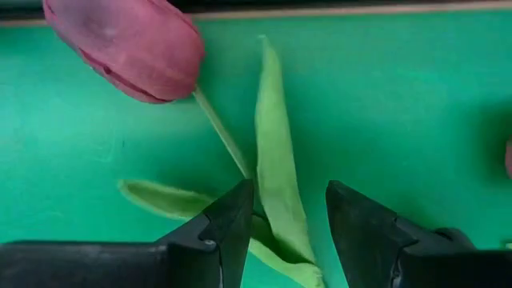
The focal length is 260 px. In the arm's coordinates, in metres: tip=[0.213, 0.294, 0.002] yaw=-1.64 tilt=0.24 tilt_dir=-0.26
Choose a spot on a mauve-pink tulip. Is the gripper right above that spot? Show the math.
Mauve-pink tulip: pixel (134, 37)
Going straight down, the gripper lands at: (281, 189)
Error right in the image ≈ -0.051 m
Error up in the image ≈ 0.058 m
Image right, in the arm's axes = (cos(yaw), sin(yaw)) = (cos(-1.64), sin(-1.64)) = (-0.069, -0.998)
Image up, in the arm's axes = (-sin(yaw), cos(yaw)) = (0.998, -0.069)
Move = error right · image right + error up · image up = -0.051 · (-0.069, -0.998) + 0.058 · (0.998, -0.069) = (0.061, 0.047) m
Target = tip + move = (0.213, 0.294) + (0.061, 0.047) = (0.274, 0.341) m
Distance to move = √(0.061² + 0.047²) = 0.077 m
Lined up (within 0.02 m)? 0.077 ≥ 0.02, so no
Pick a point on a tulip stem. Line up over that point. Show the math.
Tulip stem: pixel (226, 138)
Going straight down, the gripper lands at: (281, 189)
Error right in the image ≈ -0.025 m
Error up in the image ≈ 0.022 m
Image right, in the arm's axes = (cos(yaw), sin(yaw)) = (cos(-1.64), sin(-1.64)) = (-0.069, -0.998)
Image up, in the arm's axes = (-sin(yaw), cos(yaw)) = (0.998, -0.069)
Move = error right · image right + error up · image up = -0.025 · (-0.069, -0.998) + 0.022 · (0.998, -0.069) = (0.024, 0.023) m
Target = tip + move = (0.213, 0.294) + (0.024, 0.023) = (0.237, 0.317) m
Distance to move = √(0.024² + 0.023²) = 0.033 m
Lined up before moving (within 0.02 m)? 0.033 ≥ 0.02, so no
